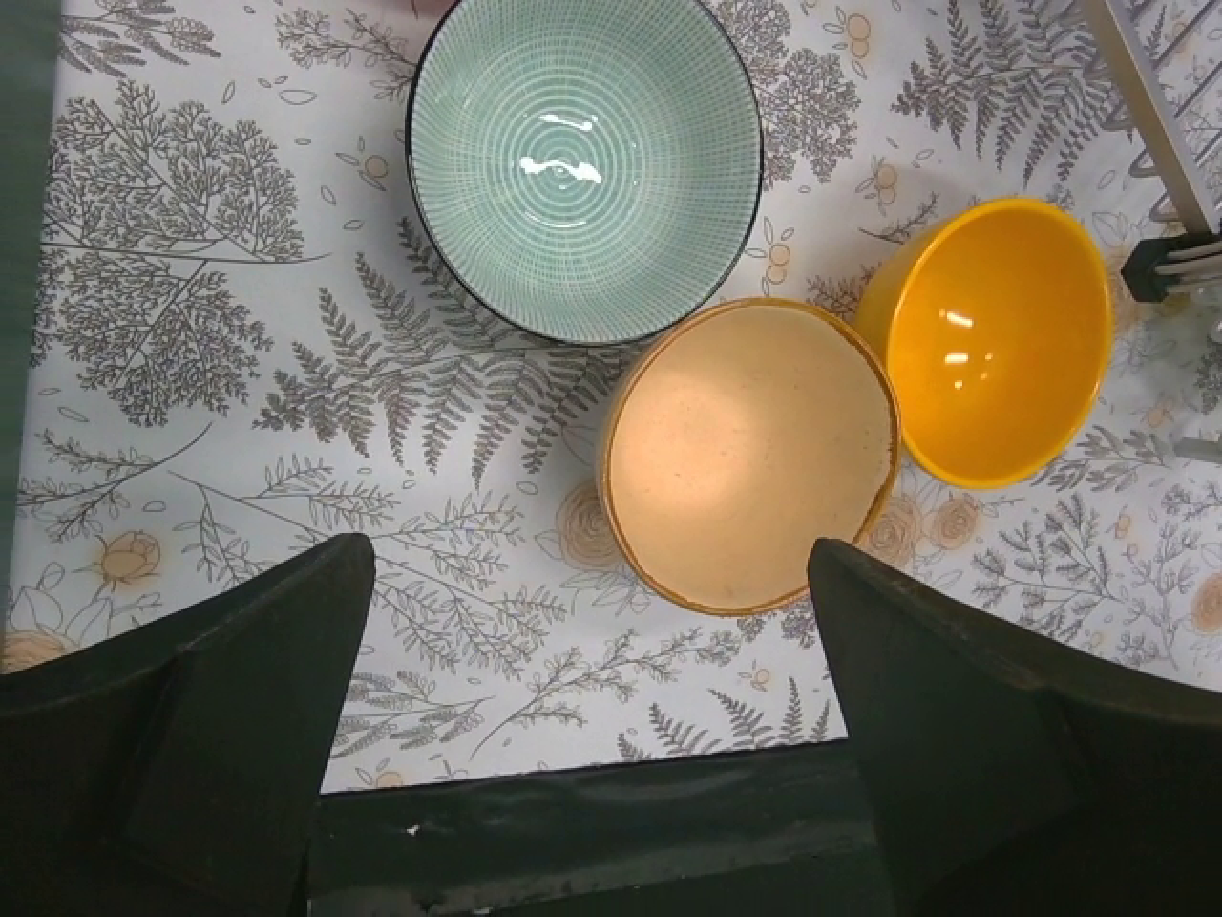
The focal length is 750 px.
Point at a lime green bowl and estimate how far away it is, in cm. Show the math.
Location: (587, 151)
Edge pixels: (411, 171), (760, 171)
Apparent size = 760 - 411 = 349 px
True size: about 11.0 cm
Depth = focal length * true size / apparent size = 750 * 11.0 / 349 = 23.6 cm
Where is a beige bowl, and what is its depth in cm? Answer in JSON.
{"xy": [753, 428], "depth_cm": 30.9}
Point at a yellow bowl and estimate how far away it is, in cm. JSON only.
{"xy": [986, 316], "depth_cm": 31.9}
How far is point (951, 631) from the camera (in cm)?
9.5
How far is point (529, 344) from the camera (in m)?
0.287
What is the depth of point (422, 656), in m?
0.300
